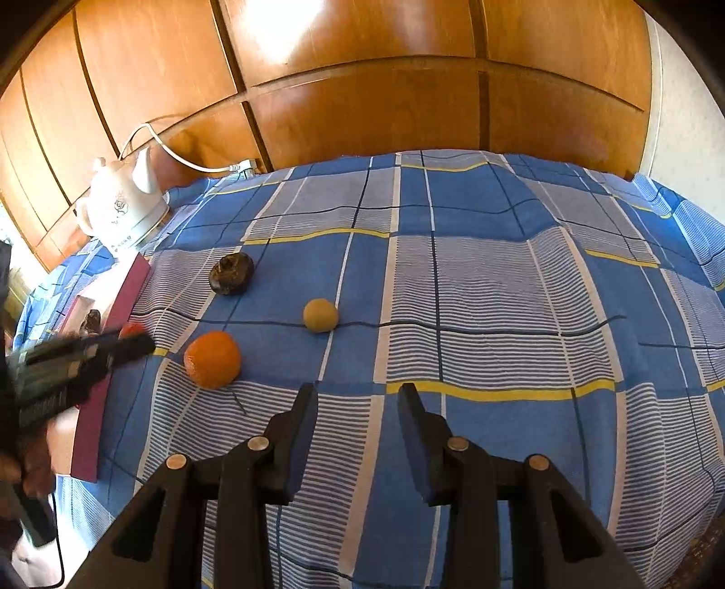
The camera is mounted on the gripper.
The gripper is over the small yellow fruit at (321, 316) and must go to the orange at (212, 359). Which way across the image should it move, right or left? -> Left.
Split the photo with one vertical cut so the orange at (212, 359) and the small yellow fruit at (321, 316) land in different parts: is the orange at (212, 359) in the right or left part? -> Left.
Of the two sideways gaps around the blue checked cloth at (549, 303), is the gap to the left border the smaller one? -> No.
